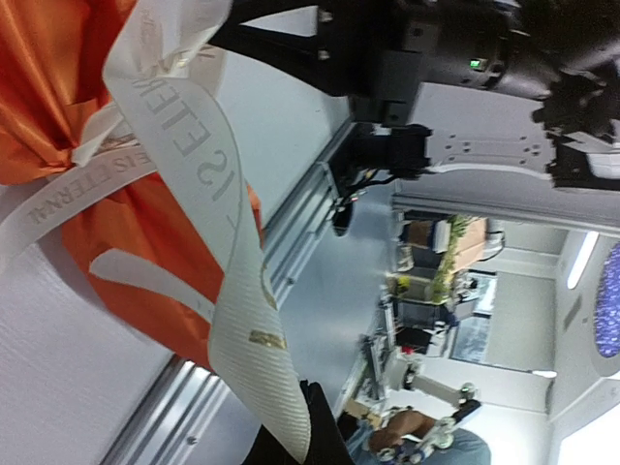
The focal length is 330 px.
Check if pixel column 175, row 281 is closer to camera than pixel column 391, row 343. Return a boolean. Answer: true
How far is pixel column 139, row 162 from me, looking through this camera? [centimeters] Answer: 17.2
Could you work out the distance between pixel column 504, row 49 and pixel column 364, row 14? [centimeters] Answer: 7.7
